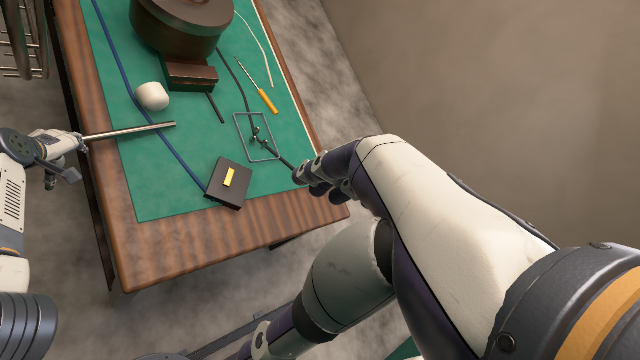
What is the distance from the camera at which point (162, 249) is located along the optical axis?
0.89m

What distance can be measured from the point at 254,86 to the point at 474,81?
1886mm

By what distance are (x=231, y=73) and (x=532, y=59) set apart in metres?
2.06

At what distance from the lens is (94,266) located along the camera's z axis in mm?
1356

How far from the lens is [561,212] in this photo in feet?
6.95

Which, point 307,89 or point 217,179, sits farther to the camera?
point 307,89

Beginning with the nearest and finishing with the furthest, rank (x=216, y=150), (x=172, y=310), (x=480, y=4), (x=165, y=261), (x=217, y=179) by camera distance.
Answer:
(x=165, y=261)
(x=217, y=179)
(x=216, y=150)
(x=172, y=310)
(x=480, y=4)

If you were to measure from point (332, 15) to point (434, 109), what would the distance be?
1.65 meters

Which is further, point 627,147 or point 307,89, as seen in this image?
point 307,89

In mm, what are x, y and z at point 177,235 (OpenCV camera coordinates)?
(-437, 170, 927)

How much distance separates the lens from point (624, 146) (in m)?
1.84

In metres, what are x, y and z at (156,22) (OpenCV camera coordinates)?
(-0.538, -0.518, 0.994)

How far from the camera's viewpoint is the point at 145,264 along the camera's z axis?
849 mm

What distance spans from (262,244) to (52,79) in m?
1.49

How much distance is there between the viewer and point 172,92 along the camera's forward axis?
110.5 cm

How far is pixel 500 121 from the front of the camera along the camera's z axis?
90.99 inches

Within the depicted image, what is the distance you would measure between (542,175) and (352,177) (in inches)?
101.48

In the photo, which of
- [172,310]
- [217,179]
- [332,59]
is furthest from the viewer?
[332,59]

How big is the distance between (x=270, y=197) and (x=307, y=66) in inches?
80.18

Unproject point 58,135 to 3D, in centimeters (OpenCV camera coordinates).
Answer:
(-56.6, -9.6, 65.5)

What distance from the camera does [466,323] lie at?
66 mm

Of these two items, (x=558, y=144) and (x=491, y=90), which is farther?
(x=491, y=90)

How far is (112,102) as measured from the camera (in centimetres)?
96.8
